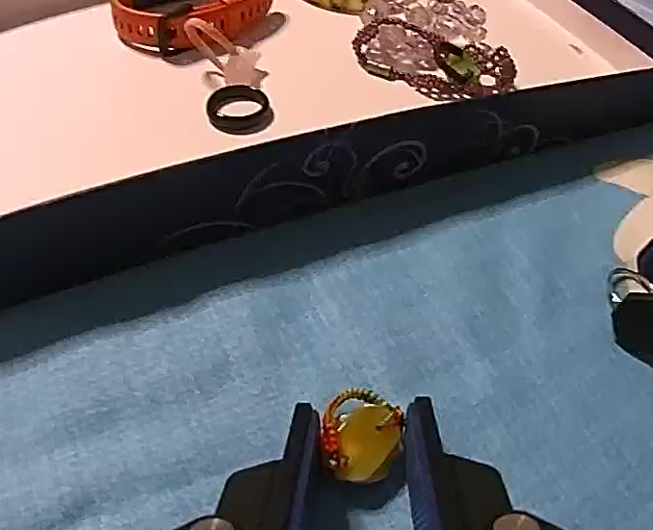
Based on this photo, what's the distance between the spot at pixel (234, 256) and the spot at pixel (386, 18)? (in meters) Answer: They're about 0.127 meters apart.
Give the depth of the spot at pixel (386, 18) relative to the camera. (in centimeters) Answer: The camera is 22.6 centimeters from the spot at pixel (386, 18).
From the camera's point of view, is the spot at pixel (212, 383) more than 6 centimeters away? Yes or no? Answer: yes
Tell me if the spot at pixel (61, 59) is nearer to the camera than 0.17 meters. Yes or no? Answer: no
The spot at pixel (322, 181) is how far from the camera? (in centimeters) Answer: About 16.4 centimeters.
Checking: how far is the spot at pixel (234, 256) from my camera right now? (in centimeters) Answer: I'd say 16.2 centimeters.
